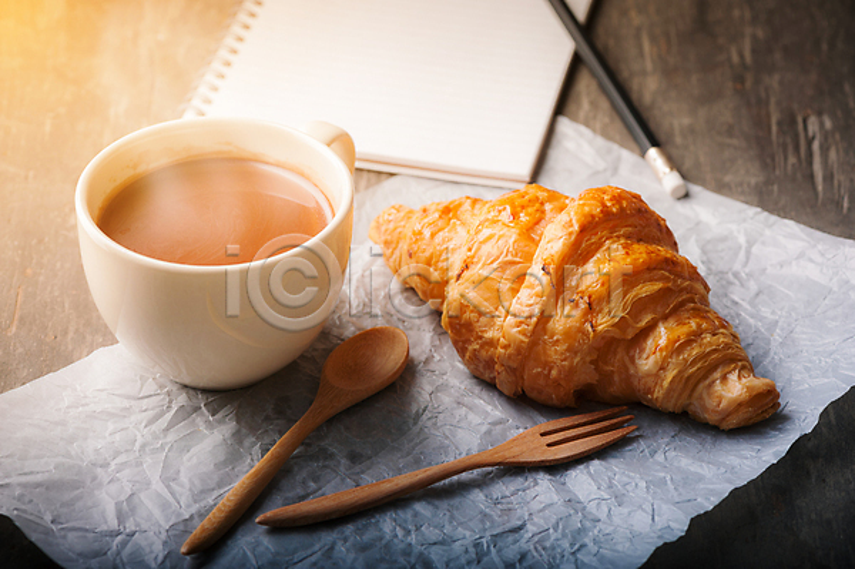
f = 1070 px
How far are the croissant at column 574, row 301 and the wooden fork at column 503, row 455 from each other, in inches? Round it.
2
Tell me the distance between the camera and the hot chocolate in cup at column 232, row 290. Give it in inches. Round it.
13
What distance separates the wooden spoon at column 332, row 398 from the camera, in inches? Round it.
14
